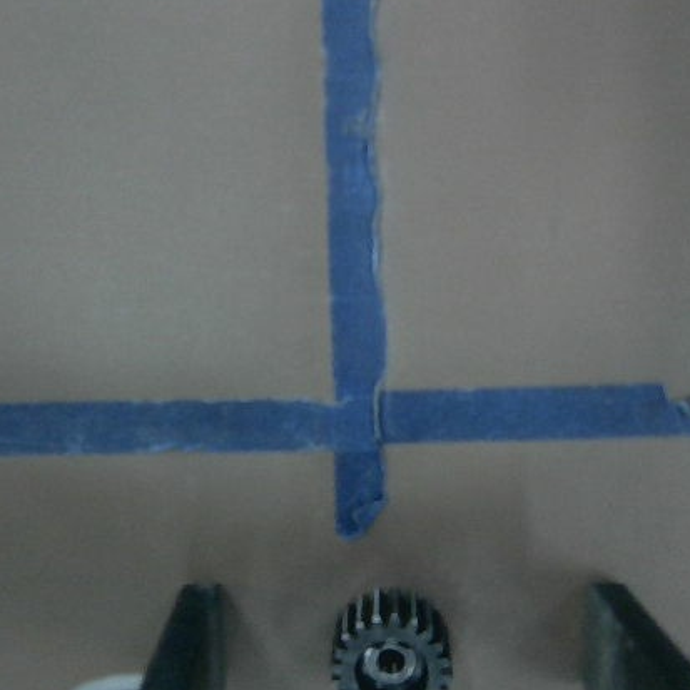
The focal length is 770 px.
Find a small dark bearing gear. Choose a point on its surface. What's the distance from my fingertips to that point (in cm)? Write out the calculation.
Where the fingertips would meet: pixel (398, 613), depth ~ 16.0 cm
Small dark bearing gear: pixel (391, 637), depth ~ 14.0 cm
Ahead = object depth - fingertip depth = 14.0 - 16.0 = -2.0 cm
Right of the fingertips ~ -0.3 cm
Down from the fingertips ~ -0.3 cm
Distance = sqrt(ahead**2 + right**2 + down**2) = sqrt((-2.0)**2 + (-0.3)**2 + (-0.3)**2) = 2.0 cm
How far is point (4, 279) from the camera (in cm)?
14.1
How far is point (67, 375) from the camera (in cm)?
14.3
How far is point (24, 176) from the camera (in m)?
0.138
